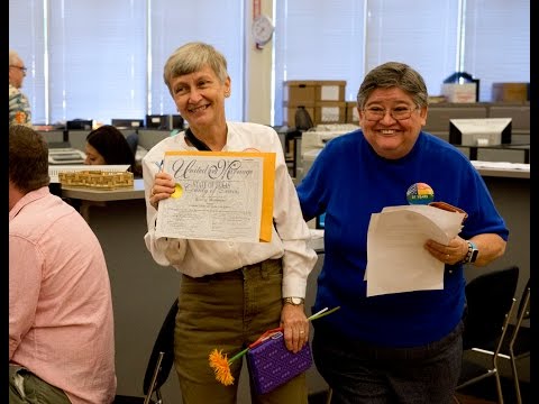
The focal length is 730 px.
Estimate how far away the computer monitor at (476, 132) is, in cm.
459.8
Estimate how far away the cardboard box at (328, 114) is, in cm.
893.0
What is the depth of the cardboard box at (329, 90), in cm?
897.7
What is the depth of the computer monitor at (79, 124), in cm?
759.2
